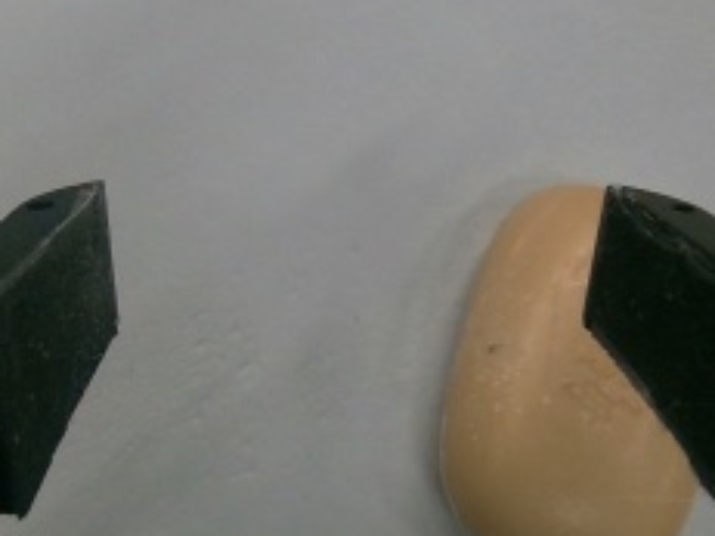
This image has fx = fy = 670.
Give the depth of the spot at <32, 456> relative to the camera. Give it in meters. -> 0.079m or so.
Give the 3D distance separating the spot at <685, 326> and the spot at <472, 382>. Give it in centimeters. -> It's about 6.8cm.
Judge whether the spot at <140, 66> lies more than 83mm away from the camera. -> yes
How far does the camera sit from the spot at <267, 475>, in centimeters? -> It's 16.0cm away.
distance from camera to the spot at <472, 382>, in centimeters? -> Somewhere near 15.2cm.
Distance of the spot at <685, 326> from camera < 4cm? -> no
